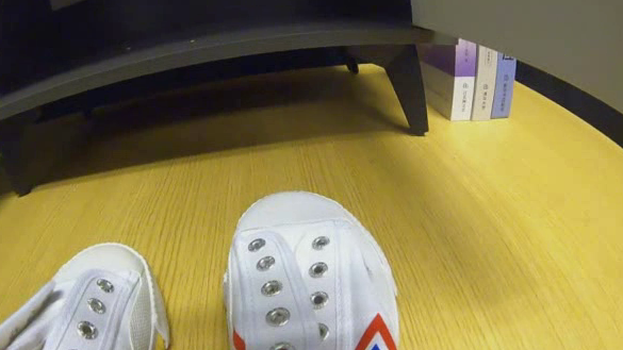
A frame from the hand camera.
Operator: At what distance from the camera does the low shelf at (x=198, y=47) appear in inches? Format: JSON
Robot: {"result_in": 11}
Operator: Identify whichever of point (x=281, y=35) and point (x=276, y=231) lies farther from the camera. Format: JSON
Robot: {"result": "point (x=281, y=35)"}
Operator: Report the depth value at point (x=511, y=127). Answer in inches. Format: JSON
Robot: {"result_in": 16}
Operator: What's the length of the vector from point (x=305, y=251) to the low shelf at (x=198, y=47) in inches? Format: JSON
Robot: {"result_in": 9}
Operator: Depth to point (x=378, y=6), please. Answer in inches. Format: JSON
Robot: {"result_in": 16}
